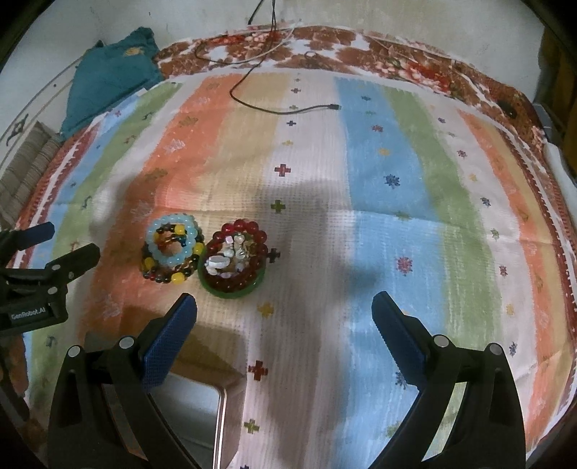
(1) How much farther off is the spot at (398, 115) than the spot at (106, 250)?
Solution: 4.8 in
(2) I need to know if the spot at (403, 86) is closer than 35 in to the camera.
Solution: yep
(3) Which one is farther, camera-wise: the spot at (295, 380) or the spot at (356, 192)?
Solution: the spot at (356, 192)
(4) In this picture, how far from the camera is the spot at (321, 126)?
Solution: 12.4 in
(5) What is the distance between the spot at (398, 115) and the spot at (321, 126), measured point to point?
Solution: 6.9 in
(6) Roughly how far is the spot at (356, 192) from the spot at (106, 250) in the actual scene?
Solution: 13.0 in
